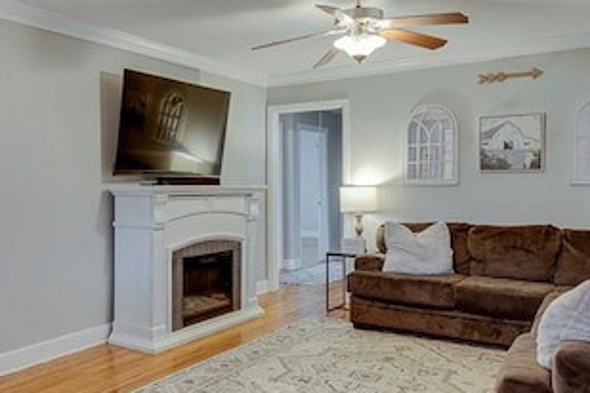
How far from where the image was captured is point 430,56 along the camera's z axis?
562cm

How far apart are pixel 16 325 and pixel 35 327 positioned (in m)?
0.16

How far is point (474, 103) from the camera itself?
5.62 metres

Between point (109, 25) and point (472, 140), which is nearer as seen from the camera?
point (109, 25)

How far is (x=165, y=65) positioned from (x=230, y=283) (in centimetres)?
204

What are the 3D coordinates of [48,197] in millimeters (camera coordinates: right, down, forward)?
(-1744, 6, 3792)

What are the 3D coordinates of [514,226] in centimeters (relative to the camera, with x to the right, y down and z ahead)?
(180, 25, 526)

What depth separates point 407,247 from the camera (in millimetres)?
5010

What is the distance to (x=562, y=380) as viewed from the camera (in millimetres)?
2338

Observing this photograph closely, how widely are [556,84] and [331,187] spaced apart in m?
3.78

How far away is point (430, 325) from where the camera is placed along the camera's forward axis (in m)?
4.66

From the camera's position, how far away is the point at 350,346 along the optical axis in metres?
4.39

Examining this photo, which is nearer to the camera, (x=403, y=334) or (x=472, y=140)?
(x=403, y=334)

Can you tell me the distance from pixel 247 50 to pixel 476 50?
6.71ft

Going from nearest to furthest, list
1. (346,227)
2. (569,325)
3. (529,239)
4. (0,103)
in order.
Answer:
1. (569,325)
2. (0,103)
3. (529,239)
4. (346,227)

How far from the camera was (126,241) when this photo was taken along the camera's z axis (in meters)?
4.27

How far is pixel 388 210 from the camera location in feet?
19.7

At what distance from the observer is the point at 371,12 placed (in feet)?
12.1

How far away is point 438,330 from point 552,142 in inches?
77.8

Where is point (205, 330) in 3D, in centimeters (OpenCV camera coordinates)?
(-75, 110, 460)

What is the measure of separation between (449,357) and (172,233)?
7.09 feet

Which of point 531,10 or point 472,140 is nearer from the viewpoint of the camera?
point 531,10

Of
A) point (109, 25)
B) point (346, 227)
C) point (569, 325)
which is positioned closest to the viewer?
point (569, 325)
